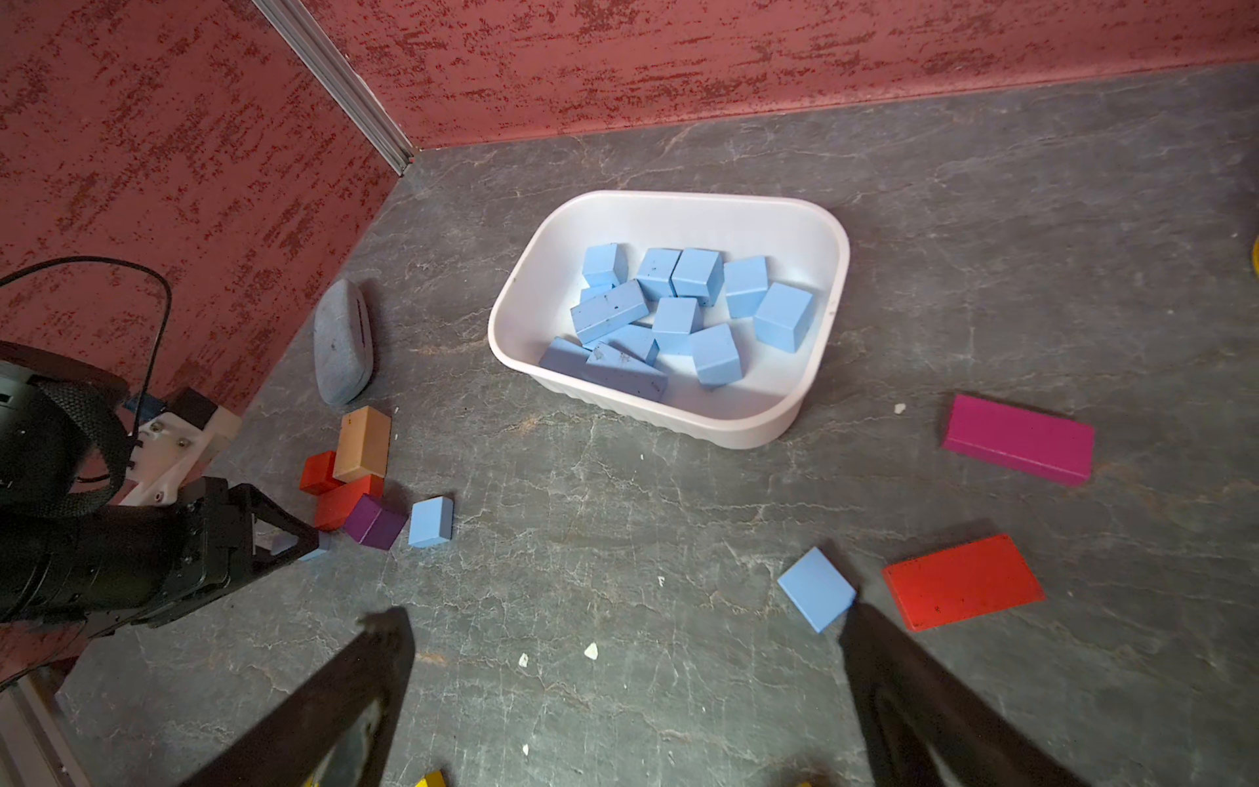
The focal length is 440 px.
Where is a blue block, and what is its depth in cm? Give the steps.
Position in the image: (819, 591)
Opposite edges: (797, 607), (837, 571)
Span in the image = √((837 - 797)² + (607 - 571)²) = 54 px
Physical span ≈ 2.8 cm
Distance = focal length · physical span / span in the image = 440 · 2.8 / 54 = 22.8 cm
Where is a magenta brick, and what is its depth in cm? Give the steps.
Position in the image: (1038, 444)
Opposite edges: (1013, 469), (1029, 411)
Span in the image = √((1029 - 1013)² + (469 - 411)²) = 60 px
Physical span ≈ 3.2 cm
Distance = focal length · physical span / span in the image = 440 · 3.2 / 60 = 23.5 cm
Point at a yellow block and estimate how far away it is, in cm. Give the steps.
Position in the image: (364, 427)
Opposite edges: (358, 478), (369, 406)
Span in the image = √((369 - 358)² + (478 - 406)²) = 73 px
Physical span ≈ 6.2 cm
Distance = focal length · physical span / span in the image = 440 · 6.2 / 73 = 37.4 cm
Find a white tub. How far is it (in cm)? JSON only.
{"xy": [600, 222], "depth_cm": 39.1}
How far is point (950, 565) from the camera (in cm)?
22.4
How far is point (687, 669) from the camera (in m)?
0.255
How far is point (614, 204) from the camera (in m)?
0.373
